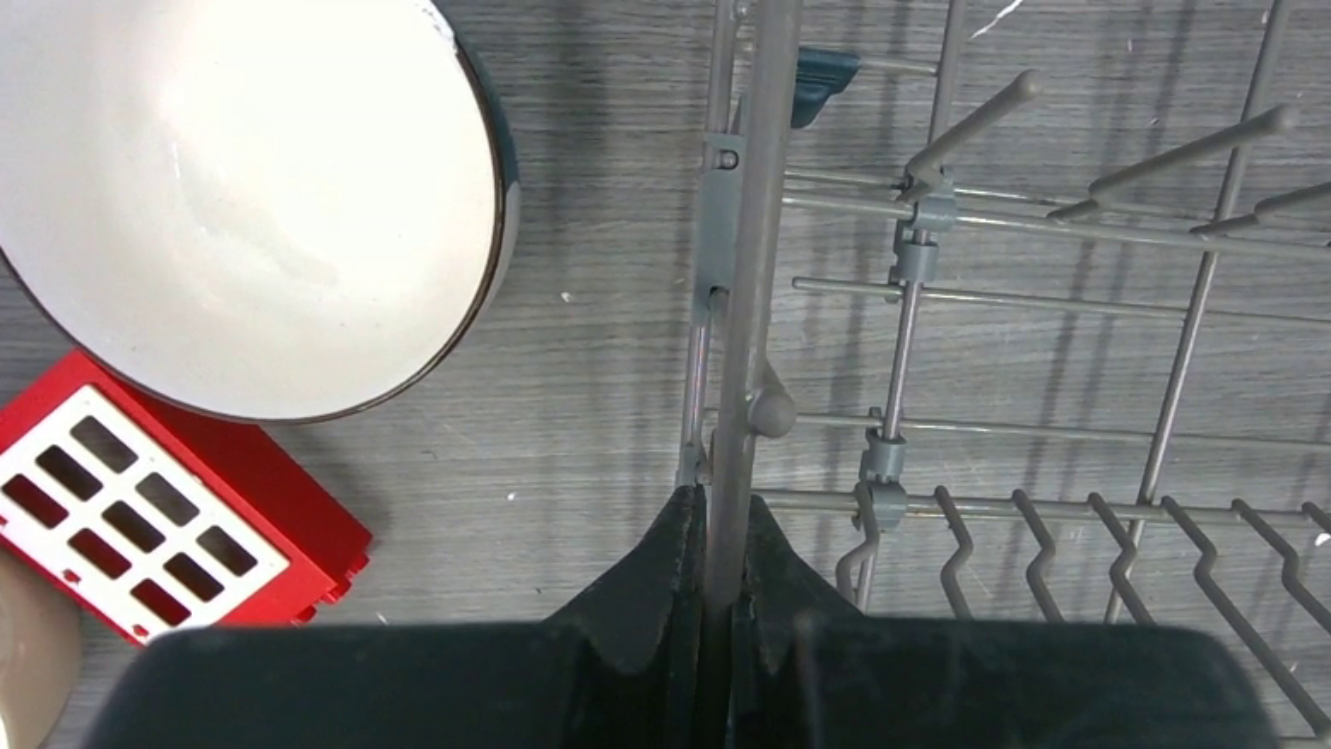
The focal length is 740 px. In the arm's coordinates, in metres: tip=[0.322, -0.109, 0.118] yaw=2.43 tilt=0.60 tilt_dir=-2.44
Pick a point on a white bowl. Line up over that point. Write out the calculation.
White bowl: at (259, 180)
Spot straight below the gripper: (686, 390)
Error right in the image ≈ -0.097 m
Error up in the image ≈ 0.064 m
Image right, in the arm's axes = (cos(yaw), sin(yaw)) = (cos(2.43), sin(2.43)) = (-0.757, 0.653)
Image up, in the arm's axes = (-sin(yaw), cos(yaw)) = (-0.653, -0.757)
Move = error right * image right + error up * image up = -0.097 * (-0.757, 0.653) + 0.064 * (-0.653, -0.757) = (0.032, -0.112) m
Target = tip + move = (0.322, -0.109) + (0.032, -0.112) = (0.354, -0.221) m
Length of the move = sqrt(0.032^2 + (-0.112)^2) = 0.116 m
Lined up before the move (within 0.02 m)? 0.116 >= 0.02, so no
